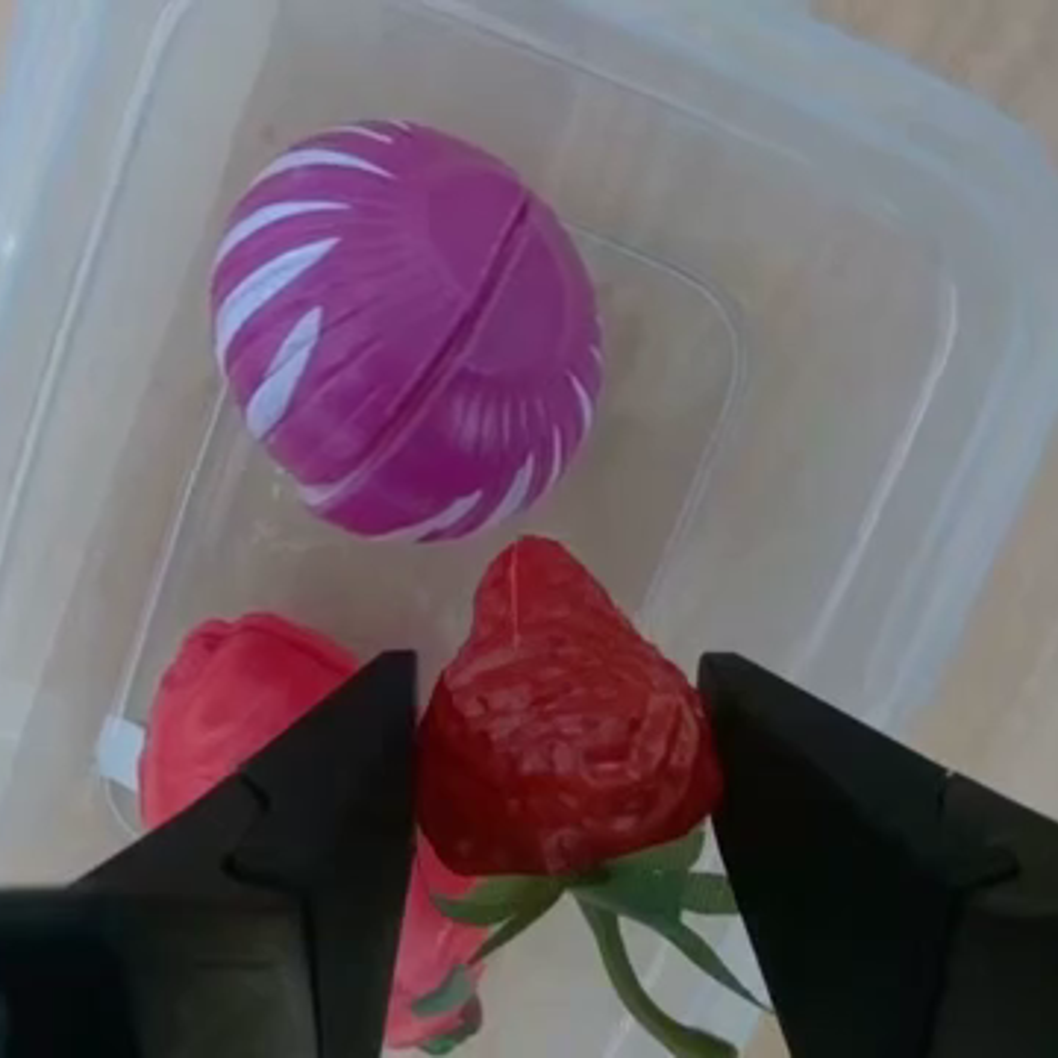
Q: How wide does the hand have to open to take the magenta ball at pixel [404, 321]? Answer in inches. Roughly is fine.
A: 2 inches
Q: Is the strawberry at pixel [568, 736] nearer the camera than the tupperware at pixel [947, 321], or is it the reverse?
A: The strawberry
